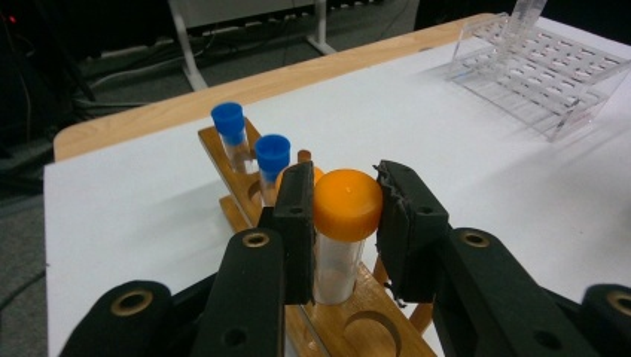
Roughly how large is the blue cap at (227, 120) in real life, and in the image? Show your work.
Physical span ~ 2.2 cm
Opposite edges: (224, 102), (232, 143)
Span in pixels = sqrt((232 - 224)**2 + (143 - 102)**2) = 42 px
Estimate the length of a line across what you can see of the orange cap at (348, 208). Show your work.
Physical span ~ 2.1 cm
Opposite edges: (348, 170), (348, 241)
Span in pixels = 241 - 170 = 71 px
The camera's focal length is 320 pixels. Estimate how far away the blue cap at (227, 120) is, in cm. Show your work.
Distance = focal length * physical span / span in pixels = 320 * 2.2 / 42 = 16.8 cm
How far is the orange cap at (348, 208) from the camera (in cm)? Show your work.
Distance = focal length * physical span / span in pixels = 320 * 2.1 / 71 = 9.5 cm
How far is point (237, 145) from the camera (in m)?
0.179
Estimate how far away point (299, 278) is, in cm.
8.1
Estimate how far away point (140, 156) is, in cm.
32.6
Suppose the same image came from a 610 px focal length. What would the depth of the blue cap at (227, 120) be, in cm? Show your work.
Distance = focal length * physical span / span in pixels = 610 * 2.2 / 42 = 32.0 cm
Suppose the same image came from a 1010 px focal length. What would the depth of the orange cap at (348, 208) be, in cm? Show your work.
Distance = focal length * physical span / span in pixels = 1010 * 2.1 / 71 = 29.9 cm
